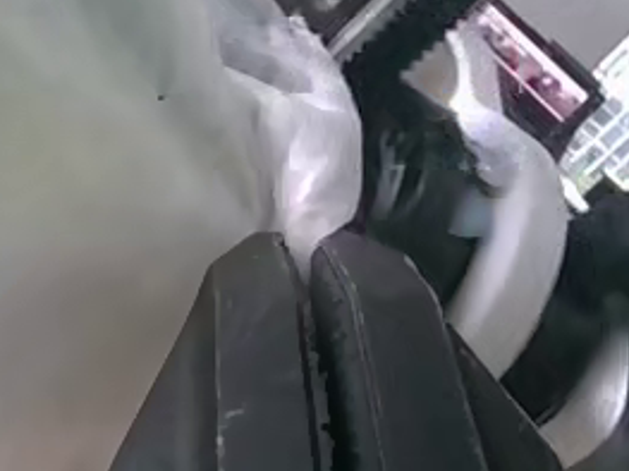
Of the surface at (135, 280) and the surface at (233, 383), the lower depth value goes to the surface at (233, 383).
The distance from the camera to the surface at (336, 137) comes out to ten centimetres.
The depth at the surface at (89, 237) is nine centimetres.
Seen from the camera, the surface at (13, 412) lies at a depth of nine centimetres.
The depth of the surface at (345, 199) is ten centimetres.
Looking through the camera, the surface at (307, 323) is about eight centimetres away.
